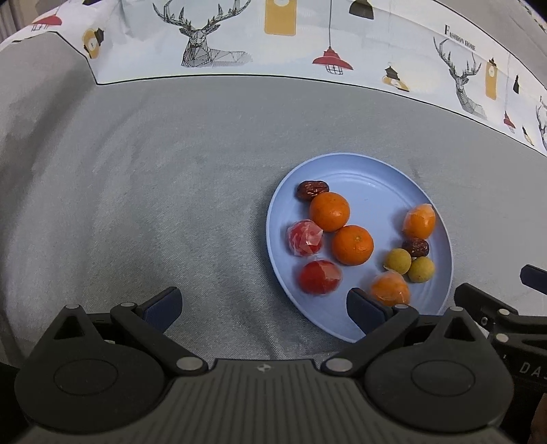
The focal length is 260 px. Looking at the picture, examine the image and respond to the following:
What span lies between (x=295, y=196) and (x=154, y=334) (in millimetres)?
200

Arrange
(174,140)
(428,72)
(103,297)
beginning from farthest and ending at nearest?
(428,72) → (174,140) → (103,297)

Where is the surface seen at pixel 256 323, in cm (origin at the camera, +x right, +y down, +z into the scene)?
(-0.8, 7.6, 19.7)

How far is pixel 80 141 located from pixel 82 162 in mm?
43

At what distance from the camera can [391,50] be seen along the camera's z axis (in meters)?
0.396

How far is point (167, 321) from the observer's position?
0.374 feet

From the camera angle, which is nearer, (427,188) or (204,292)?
(204,292)

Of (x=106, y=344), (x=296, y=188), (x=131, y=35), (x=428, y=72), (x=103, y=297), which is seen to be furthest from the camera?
(x=428, y=72)

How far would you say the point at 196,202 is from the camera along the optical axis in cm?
24.5

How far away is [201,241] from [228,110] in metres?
0.193

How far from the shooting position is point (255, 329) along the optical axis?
19.5cm

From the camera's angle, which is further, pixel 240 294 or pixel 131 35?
pixel 131 35

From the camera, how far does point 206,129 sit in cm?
29.4

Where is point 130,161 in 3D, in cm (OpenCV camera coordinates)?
(-16.0, -8.0, 26.2)

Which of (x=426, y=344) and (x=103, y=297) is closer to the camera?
(x=426, y=344)

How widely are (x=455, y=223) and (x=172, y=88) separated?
44.9 cm

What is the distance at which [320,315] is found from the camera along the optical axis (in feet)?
0.652

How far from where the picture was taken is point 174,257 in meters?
0.216

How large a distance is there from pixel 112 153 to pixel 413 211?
353mm

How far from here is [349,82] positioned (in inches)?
15.11

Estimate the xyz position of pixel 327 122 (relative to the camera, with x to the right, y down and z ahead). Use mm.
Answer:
(82, -147, 323)

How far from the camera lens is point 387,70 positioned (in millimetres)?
410

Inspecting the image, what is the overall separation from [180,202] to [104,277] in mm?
106
